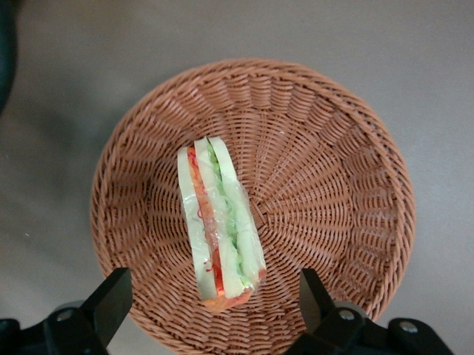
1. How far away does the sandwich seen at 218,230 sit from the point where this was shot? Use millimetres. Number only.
211
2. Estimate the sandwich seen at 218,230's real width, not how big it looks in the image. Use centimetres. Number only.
5.0
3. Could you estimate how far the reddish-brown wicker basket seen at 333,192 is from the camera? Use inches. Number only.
11.3
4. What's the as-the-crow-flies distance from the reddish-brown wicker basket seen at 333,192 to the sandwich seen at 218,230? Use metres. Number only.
0.135
